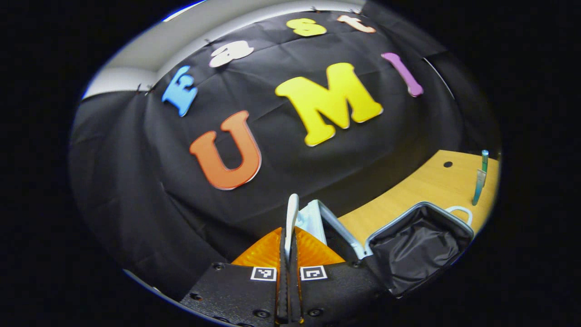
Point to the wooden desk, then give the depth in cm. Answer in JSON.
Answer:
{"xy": [408, 190], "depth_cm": 40.3}

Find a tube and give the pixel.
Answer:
(478, 187)

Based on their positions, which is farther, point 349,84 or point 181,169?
point 181,169

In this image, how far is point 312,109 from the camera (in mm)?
508

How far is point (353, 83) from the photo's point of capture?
473 millimetres

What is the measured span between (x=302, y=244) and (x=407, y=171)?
0.689 metres

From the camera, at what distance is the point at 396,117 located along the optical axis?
479 millimetres

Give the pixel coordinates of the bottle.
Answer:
(484,159)

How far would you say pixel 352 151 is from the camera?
521mm

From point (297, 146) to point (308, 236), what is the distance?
45.1 cm

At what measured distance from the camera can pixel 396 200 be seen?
0.407 metres

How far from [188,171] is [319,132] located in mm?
631

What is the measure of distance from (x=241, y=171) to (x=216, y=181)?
0.141m

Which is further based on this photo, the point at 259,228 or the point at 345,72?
the point at 259,228

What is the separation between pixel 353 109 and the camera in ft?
1.614

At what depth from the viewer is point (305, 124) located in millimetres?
520

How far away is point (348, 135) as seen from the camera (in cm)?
51.3

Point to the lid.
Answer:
(313, 220)

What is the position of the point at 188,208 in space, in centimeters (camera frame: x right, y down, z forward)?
(-48.2, 23.5, 53.2)

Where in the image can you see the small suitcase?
(420, 236)

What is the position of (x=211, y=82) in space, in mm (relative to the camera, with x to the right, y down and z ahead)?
(-383, -459, 519)
